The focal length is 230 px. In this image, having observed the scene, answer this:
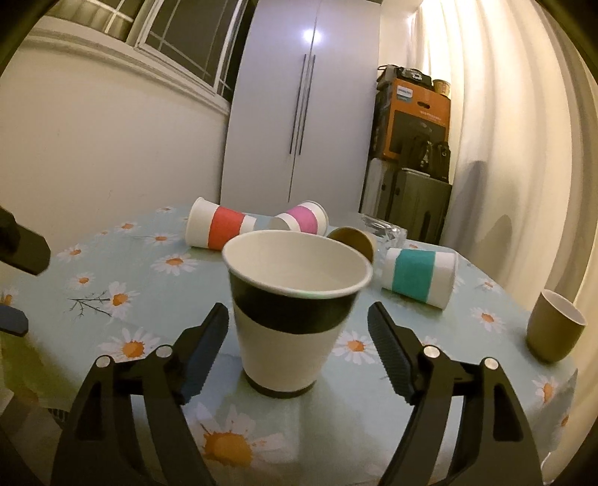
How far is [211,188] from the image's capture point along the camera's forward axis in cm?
148.2

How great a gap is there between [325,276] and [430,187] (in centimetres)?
113.3

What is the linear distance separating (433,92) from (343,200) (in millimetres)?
996

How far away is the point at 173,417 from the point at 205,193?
1516 mm

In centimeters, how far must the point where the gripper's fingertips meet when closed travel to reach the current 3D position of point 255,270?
3.4

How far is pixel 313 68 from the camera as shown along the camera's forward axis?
124.1 centimetres

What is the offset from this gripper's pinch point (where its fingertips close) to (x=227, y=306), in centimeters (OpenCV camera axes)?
(-6.6, 1.8, 7.6)

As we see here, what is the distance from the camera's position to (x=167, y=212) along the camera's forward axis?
472 millimetres

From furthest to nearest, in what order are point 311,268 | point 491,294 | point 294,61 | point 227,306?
point 294,61, point 491,294, point 227,306, point 311,268

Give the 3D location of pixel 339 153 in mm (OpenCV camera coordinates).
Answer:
(292, -645, 1447)

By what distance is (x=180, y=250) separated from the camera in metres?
0.303

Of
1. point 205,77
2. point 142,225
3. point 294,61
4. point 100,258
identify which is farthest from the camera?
point 294,61

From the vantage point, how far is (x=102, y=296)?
168 millimetres

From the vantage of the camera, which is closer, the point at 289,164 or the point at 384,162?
the point at 384,162

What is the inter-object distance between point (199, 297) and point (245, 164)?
1.469 m

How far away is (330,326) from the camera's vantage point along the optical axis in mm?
96

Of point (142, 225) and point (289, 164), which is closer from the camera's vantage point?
point (142, 225)

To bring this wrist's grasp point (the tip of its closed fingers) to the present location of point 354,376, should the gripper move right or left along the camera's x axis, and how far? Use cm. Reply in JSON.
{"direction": "right", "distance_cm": 4.1}

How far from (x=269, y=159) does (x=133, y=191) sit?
98.5 cm

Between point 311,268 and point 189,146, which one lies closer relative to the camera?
point 311,268

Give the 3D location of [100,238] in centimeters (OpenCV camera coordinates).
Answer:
(-33.5, -1.7, 28.6)

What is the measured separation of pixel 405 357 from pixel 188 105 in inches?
50.40

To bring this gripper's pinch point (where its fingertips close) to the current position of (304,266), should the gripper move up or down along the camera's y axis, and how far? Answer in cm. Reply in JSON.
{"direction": "up", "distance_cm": 2.5}

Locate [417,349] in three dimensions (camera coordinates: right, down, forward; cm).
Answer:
(4.6, 3.8, 7.3)

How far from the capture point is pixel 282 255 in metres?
0.140

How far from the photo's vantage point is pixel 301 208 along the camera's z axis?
37.6 cm

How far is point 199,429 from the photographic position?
0.291ft
